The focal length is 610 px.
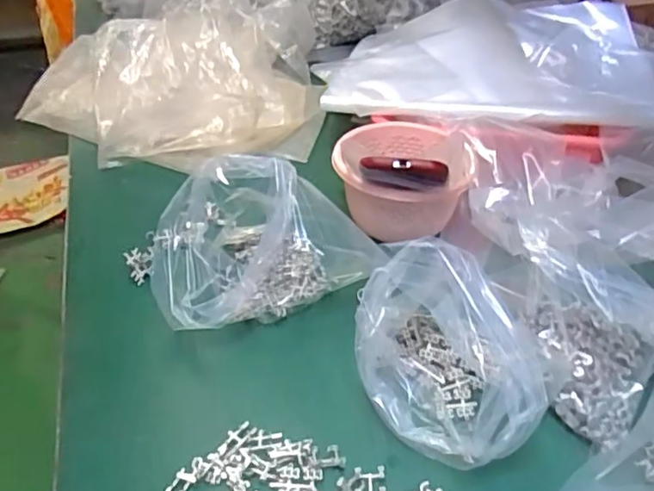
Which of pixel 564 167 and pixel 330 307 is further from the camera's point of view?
pixel 564 167

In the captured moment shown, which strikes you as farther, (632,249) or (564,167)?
(564,167)

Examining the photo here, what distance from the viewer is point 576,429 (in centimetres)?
47.6

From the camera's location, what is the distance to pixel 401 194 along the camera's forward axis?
590 millimetres

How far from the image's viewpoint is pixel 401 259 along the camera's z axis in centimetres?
46.5

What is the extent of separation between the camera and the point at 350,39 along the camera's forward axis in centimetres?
107.9

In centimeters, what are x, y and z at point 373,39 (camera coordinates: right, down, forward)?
(6.9, -31.0, 92.1)

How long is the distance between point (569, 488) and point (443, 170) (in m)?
0.279

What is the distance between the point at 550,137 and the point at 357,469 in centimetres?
42.8

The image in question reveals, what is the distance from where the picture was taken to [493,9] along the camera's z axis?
0.843m

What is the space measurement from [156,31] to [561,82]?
540 mm

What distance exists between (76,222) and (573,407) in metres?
0.548

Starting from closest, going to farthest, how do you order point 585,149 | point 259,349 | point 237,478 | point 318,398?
point 237,478 → point 318,398 → point 259,349 → point 585,149

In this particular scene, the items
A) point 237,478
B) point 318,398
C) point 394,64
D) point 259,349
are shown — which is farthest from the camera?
point 394,64

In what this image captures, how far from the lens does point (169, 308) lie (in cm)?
53.1

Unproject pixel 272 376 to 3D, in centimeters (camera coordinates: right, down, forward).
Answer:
(-4.7, 11.2, 52.4)

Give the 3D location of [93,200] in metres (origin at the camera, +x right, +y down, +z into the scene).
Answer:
(-0.279, -0.054, 0.732)

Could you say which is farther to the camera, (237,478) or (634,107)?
(634,107)

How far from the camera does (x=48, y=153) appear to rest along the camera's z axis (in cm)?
213.1

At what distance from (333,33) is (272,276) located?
24.68 inches

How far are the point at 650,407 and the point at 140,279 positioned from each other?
0.463 m

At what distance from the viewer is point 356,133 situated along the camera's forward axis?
677 millimetres

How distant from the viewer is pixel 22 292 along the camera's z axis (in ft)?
5.434
